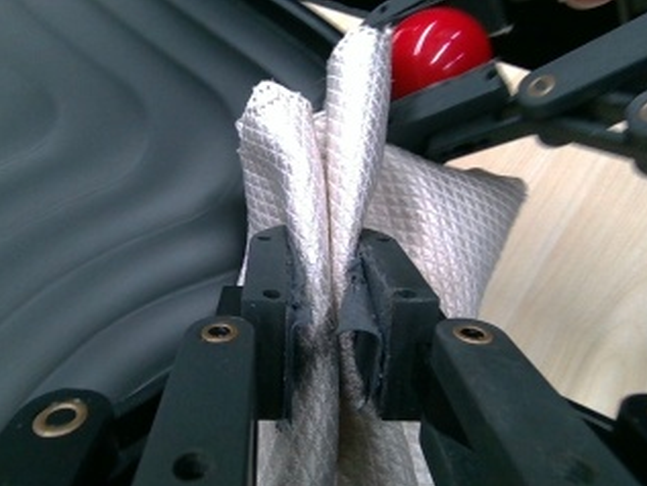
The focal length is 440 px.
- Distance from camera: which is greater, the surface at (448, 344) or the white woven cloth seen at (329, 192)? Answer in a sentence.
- The white woven cloth seen at (329, 192) is the farther one.
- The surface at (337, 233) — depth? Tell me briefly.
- About 89 millimetres from the camera.
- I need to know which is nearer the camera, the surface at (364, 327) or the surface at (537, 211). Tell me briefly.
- Going with the surface at (364, 327).
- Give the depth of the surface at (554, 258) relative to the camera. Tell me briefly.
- Roughly 257 millimetres from the viewpoint.
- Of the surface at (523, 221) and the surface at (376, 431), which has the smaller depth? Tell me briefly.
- Should be the surface at (376, 431).
